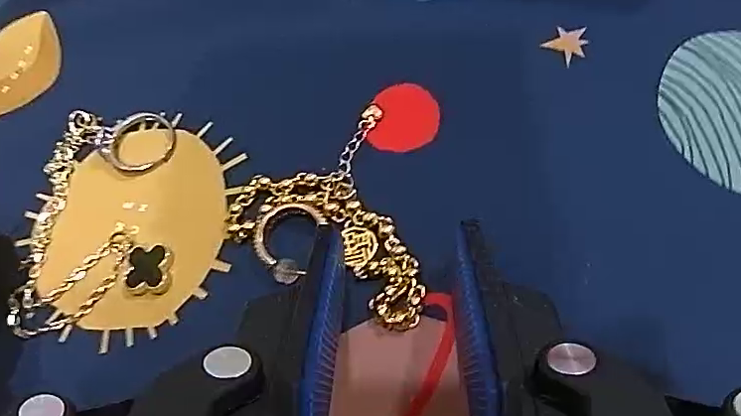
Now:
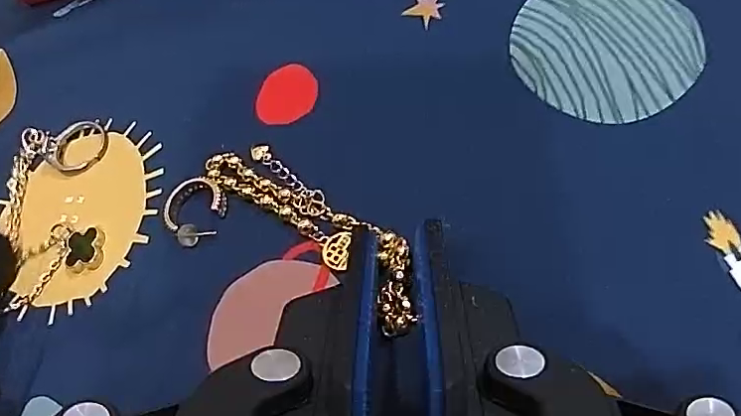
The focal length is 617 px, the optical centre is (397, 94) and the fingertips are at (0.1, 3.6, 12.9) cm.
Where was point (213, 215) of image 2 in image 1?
[313, 250]
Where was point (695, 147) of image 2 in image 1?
out of view
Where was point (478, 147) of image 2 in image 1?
[625, 206]
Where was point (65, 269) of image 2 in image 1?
[122, 289]
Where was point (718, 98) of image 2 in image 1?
out of view
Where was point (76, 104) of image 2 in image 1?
[133, 89]
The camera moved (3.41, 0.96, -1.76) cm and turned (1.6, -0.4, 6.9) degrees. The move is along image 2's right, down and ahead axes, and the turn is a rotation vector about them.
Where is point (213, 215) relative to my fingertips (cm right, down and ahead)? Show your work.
Same point in image 1: (313, 250)
Lens distortion: small
Corrected for the turn = (313, 250) rotated by (-1.6, 0.4, -6.9) degrees = (337, 277)
Shift in x = 337 - 213 = 124 px
Pixels from centre = 337 - 397 = -60 px
Depth = (focal length · move right - pixels from centre · move ahead) / shift = (617 · 3.41 - (-60) · (-1.76)) / 124 = (2103.97 - 105.6) / 124 = 1998.37 / 124 = 16.1 cm
Right of the camera ≈ -5.0 cm
Down from the camera ≈ 3.3 cm
From the fingertips = (right, down, depth) - fingertips = (-5.0, 3.3, 16.1) - (0.1, 3.6, 12.9) = (-5.1, -0.3, 3.2) cm
Would the fingertips close on that exact spot? no
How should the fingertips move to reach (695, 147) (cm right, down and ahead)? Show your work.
Same point in image 1: out of view, so can't triangulate
Depth ≈ 12.6 cm
Right of the camera ≈ 6.7 cm
Down from the camera ≈ 1.2 cm
From the fingertips = (right, down, depth) - fingertips = (6.7, 1.2, 12.6) - (0.1, 3.6, 12.9) = (6.6, -2.4, -0.3) cm
Would the fingertips close on that exact spot? no
